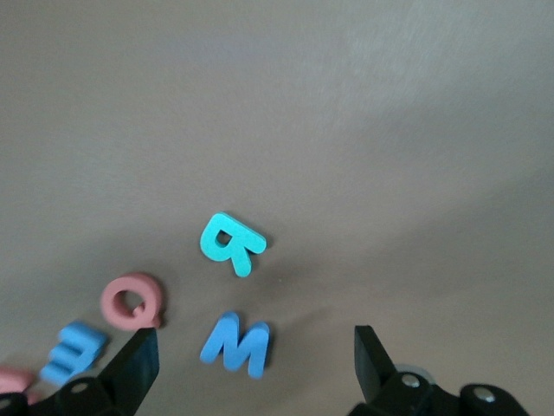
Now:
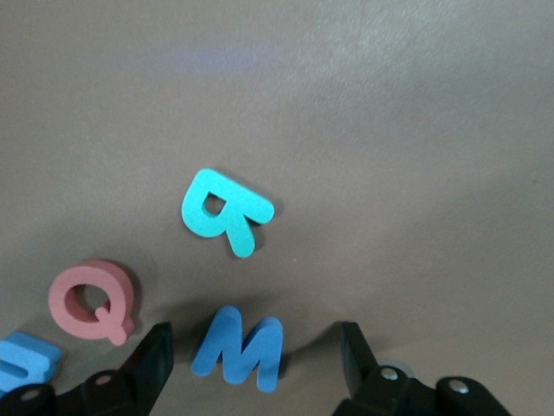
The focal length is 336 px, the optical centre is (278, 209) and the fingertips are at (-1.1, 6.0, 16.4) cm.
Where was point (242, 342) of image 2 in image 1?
[239, 339]
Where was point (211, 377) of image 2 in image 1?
[214, 364]
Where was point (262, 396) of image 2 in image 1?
[252, 381]
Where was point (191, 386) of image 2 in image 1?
[199, 371]
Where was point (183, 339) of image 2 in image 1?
[195, 334]
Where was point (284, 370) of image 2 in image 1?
[269, 361]
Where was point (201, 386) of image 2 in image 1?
[206, 371]
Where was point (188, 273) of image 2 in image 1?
[203, 285]
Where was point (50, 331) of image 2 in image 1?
[100, 322]
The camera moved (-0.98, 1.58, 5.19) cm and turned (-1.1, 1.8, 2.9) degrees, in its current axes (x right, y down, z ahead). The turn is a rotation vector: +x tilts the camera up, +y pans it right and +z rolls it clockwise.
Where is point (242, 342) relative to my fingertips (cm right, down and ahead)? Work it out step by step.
In image 1: (239, 339)
Lens distortion: small
With the camera's turn undone = (239, 339) rotated by (1.1, -1.8, -2.9) degrees = (235, 334)
Shift in y = 334 - 342 = -8 px, too small to triangulate
Depth ≈ 14.6 cm
Right of the camera = (x - centre x) · depth / focal length = (242 - 278) · 14.6 / 336 = -1.6 cm
Down from the camera = (y - centre y) · depth / focal length = (342 - 209) · 14.6 / 336 = 5.8 cm
Offset = (right, down, depth) - fingertips = (-1.6, 5.8, 14.6) - (-1.1, 6.0, 16.4) = (-0.5, -0.2, -1.8) cm
Between the fingers? yes
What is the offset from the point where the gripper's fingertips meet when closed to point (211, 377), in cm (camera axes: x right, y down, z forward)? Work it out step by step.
In image 1: (214, 364)
Lens distortion: small
With the camera's turn undone = (214, 364) rotated by (1.1, -1.8, -2.9) degrees = (211, 360)
Shift in y = 360 - 377 = -17 px
Pixels from centre = 360 - 209 = 151 px
Depth = (focal length · move down - pixels from centre · move ahead) / shift = (336 · 1.58 - 151 · 5.19) / (-17) = (530.88 - 783.69) / (-17) = -252.81 / (-17) = 14.9 cm
Right of the camera = (x - centre x) · depth / focal length = (211 - 278) · 14.9 / 336 = -3.0 cm
Down from the camera = (y - centre y) · depth / focal length = (377 - 209) · 14.9 / 336 = 7.5 cm
Offset = (right, down, depth) - fingertips = (-3.0, 7.5, 14.9) - (-1.1, 6.0, 16.4) = (-1.9, 1.5, -1.5) cm
Between the fingers? maybe
